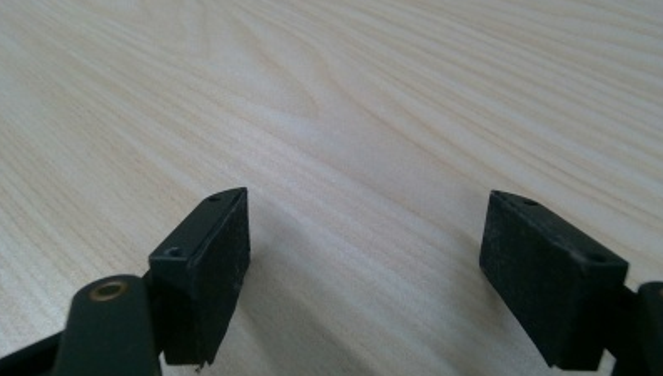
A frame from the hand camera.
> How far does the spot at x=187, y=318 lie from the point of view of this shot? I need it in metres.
About 0.062 m.
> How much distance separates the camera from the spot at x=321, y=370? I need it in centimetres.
About 9.4 cm.
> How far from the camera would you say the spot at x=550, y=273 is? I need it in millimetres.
About 65 mm.
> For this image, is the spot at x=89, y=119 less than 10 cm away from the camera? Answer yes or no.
No.
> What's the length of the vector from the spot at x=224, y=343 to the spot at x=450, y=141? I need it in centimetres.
About 9.8 cm.
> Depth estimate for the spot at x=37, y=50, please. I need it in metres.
About 0.153 m.
